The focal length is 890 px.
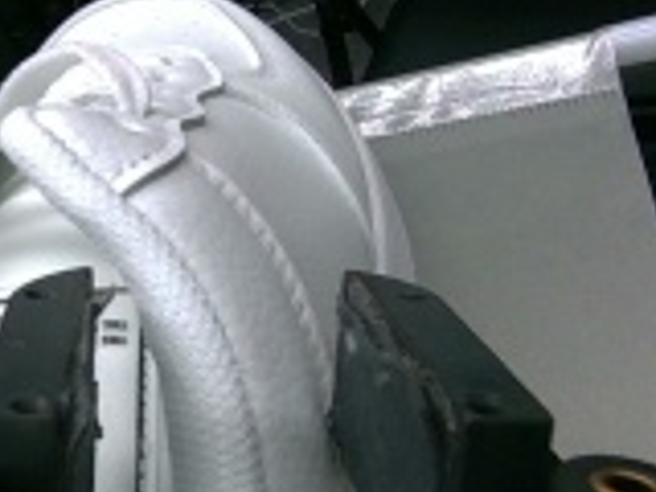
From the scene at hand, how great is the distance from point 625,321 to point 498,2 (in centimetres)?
88.6

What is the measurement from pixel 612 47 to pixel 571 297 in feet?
0.304

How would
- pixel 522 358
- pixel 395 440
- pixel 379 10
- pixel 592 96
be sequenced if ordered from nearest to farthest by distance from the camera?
pixel 395 440 < pixel 522 358 < pixel 592 96 < pixel 379 10

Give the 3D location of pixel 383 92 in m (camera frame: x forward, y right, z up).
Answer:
(0.282, 0.015, 0.046)

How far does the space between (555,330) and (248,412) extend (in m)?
0.125

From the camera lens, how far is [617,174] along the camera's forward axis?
0.779 feet

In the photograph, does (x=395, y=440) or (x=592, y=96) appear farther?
(x=592, y=96)

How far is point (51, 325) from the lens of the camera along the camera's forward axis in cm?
8.7

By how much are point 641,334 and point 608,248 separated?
2.6cm

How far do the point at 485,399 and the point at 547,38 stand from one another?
0.935m

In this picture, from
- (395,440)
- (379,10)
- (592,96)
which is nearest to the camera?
(395,440)

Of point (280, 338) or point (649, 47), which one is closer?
point (280, 338)

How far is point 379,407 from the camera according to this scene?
0.091m

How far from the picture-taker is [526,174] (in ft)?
0.804

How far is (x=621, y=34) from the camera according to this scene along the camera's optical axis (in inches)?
10.83

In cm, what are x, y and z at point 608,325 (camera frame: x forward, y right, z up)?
(20.5, 5.8, -1.7)

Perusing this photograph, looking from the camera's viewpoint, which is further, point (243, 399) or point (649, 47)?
point (649, 47)

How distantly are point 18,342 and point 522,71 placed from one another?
0.709ft

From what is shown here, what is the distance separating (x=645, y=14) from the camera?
3.112 ft

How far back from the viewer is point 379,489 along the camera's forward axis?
91 millimetres

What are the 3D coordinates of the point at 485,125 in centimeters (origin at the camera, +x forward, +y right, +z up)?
(26.2, 4.2, 3.3)

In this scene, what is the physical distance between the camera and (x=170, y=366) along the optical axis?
0.099m

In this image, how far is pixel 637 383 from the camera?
0.633 ft
